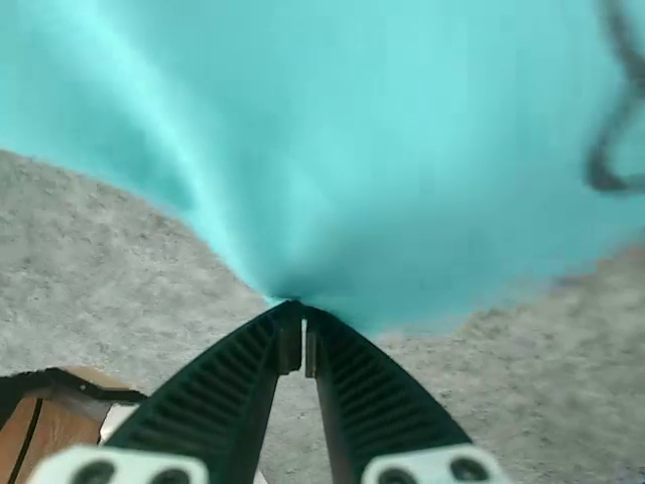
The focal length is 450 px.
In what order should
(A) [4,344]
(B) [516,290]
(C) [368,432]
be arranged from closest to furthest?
(C) [368,432] < (B) [516,290] < (A) [4,344]

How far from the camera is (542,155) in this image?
4.14 inches

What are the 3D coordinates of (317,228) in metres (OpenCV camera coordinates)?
(-0.004, -0.004, 0.126)

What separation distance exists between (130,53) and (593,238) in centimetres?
12.1

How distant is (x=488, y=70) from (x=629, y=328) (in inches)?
3.82

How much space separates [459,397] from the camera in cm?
18.6

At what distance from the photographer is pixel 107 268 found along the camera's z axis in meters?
0.159

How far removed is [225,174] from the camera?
0.120m

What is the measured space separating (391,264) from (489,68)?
0.059m

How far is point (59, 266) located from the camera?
16.3 centimetres

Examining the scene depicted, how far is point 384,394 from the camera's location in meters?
0.096

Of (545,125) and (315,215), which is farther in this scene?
(315,215)

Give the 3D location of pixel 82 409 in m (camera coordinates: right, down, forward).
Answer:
(-0.149, 0.099, 0.271)

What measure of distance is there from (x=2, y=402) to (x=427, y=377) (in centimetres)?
20.8

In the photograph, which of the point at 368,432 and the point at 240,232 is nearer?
the point at 368,432

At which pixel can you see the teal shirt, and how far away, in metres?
[383, 151], 0.111 metres

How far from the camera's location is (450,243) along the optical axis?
126 mm

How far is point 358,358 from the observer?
0.108 meters
